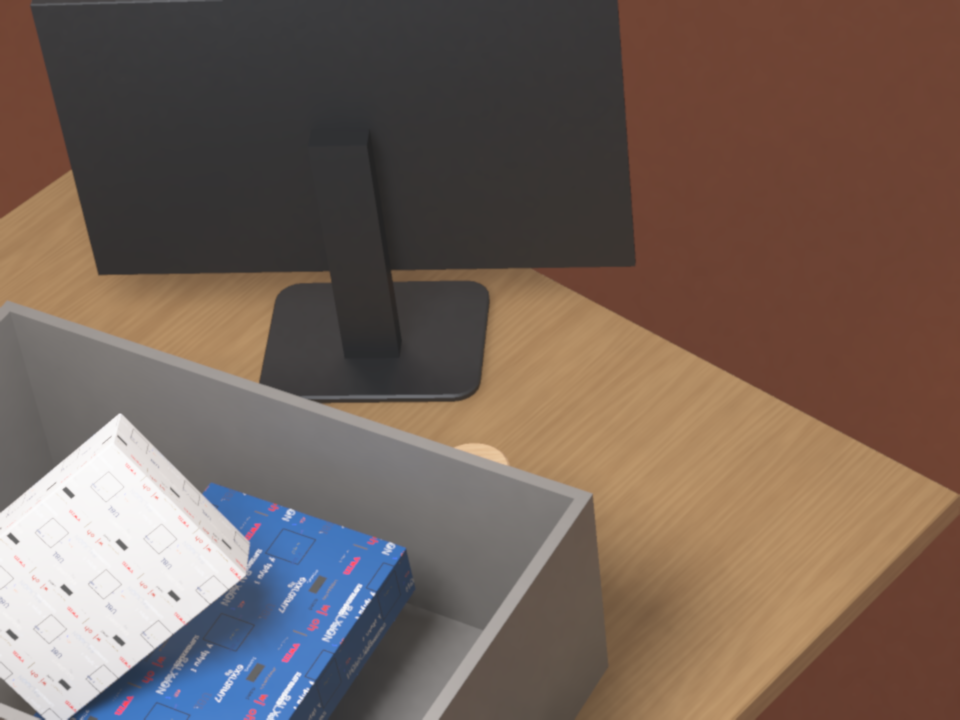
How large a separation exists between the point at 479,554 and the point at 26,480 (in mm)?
483

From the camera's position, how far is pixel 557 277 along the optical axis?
3842 millimetres

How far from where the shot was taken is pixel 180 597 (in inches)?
85.05

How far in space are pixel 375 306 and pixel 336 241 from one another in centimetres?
8.9

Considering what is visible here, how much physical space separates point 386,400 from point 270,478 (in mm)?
243

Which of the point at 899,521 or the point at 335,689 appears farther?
the point at 899,521

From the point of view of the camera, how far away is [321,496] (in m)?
2.381

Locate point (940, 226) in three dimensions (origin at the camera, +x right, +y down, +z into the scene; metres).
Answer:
(0.660, -0.191, 3.846)

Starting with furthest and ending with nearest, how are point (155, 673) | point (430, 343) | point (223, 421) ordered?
1. point (430, 343)
2. point (223, 421)
3. point (155, 673)

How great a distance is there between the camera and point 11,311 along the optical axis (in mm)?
2434

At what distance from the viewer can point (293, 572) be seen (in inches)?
90.04

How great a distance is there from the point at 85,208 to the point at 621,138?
52.5 cm

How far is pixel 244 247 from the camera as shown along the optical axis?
260.0cm

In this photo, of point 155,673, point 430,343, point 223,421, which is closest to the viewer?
point 155,673

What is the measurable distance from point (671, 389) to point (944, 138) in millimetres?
1522

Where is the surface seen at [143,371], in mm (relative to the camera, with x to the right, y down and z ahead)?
(-300, 10, 2391)

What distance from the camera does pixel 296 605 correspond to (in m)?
2.261

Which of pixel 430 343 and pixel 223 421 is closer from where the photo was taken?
pixel 223 421

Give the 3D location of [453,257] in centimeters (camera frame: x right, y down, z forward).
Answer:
(-2.6, -9.9, 258.8)

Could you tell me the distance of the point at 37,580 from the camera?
7.058 ft

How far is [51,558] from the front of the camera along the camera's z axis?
2.145 m

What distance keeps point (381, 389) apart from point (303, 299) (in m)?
0.163

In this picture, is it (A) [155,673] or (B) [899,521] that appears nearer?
(A) [155,673]
